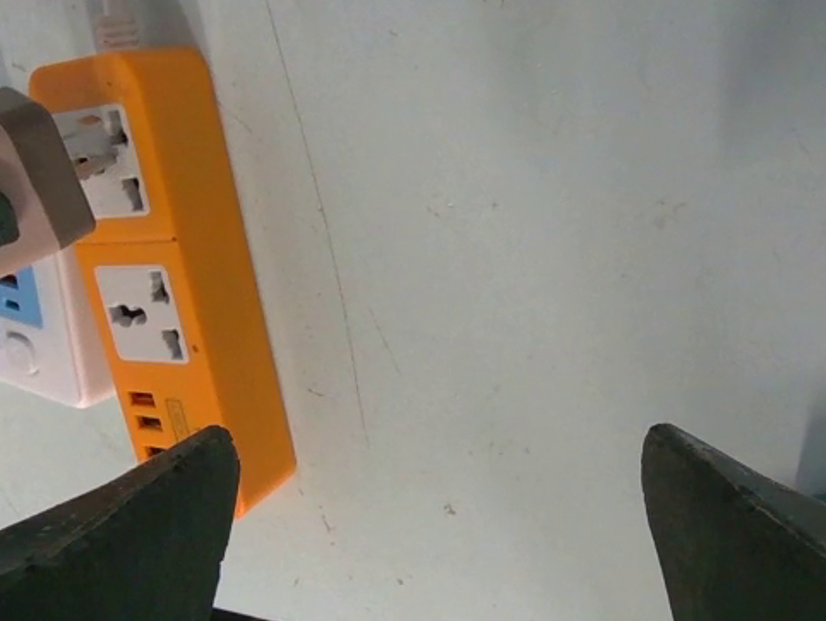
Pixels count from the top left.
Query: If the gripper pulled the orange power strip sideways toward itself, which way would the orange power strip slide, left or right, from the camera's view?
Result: right
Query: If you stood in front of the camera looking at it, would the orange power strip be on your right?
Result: yes
